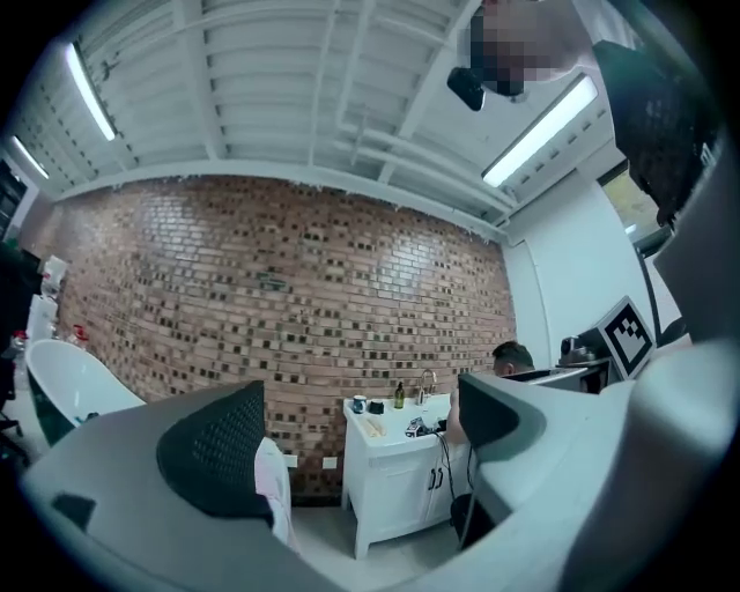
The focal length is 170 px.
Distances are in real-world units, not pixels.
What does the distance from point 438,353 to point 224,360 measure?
1.47 m

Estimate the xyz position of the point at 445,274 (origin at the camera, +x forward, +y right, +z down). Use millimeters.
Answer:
(1493, 703, -178)

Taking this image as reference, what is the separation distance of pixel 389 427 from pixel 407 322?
2.314 ft

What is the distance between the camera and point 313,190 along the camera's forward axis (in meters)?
1.35

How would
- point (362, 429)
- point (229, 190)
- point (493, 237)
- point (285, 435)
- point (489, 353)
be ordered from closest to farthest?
point (362, 429) < point (285, 435) < point (229, 190) < point (489, 353) < point (493, 237)

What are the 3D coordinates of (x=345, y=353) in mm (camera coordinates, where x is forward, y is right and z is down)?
(1071, -144, 375)

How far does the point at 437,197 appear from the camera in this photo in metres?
1.91

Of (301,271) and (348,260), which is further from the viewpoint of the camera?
(348,260)

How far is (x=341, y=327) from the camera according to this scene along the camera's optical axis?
1109 millimetres

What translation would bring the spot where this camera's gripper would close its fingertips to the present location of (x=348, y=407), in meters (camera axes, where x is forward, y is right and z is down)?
(0.807, -0.120, 0.614)

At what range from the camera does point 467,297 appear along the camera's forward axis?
4.938ft

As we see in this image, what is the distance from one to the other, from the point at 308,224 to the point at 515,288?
7.612 feet

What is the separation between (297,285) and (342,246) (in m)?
0.44

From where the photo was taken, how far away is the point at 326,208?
4.372 ft

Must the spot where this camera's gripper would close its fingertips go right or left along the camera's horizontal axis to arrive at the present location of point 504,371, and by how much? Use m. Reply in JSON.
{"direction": "right", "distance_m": 0.614}

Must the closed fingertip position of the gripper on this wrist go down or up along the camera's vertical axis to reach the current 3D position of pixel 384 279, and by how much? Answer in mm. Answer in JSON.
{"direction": "up", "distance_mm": 166}

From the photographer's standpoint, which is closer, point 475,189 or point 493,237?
point 475,189

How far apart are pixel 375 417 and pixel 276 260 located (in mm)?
1167

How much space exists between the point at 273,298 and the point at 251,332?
250 millimetres

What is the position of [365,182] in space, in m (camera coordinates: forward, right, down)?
(1.387, -0.016, -0.992)

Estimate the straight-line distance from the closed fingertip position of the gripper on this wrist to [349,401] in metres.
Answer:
1.05

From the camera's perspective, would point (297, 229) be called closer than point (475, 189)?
Yes

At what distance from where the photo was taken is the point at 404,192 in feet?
4.78

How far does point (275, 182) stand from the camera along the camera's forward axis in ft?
4.18

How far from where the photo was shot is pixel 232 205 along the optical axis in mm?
1111

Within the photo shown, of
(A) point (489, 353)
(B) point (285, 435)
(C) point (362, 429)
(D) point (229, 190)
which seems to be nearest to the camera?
(C) point (362, 429)

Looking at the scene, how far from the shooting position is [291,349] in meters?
0.98
